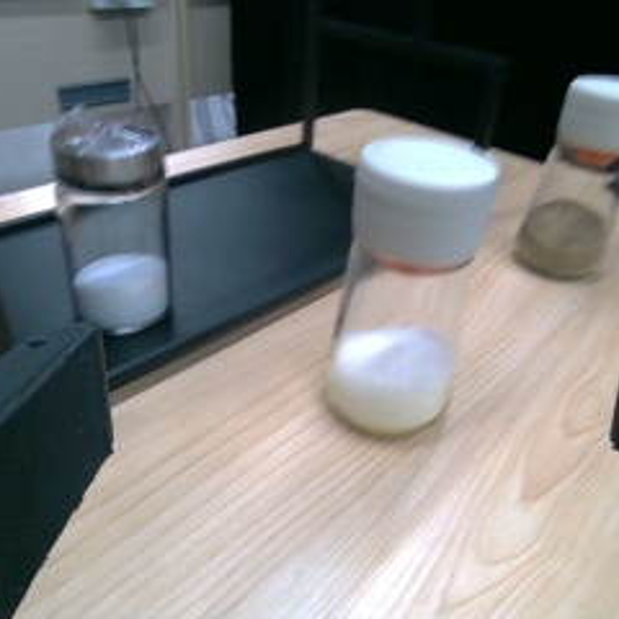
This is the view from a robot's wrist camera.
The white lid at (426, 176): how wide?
52 mm
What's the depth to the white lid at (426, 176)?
208 mm
